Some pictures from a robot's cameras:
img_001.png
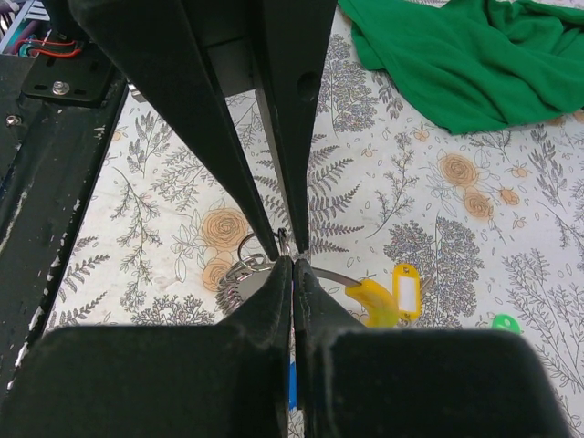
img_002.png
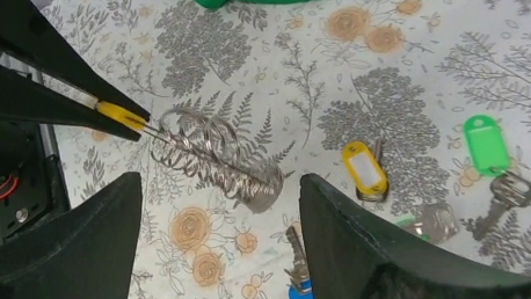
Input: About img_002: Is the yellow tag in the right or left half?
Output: Left
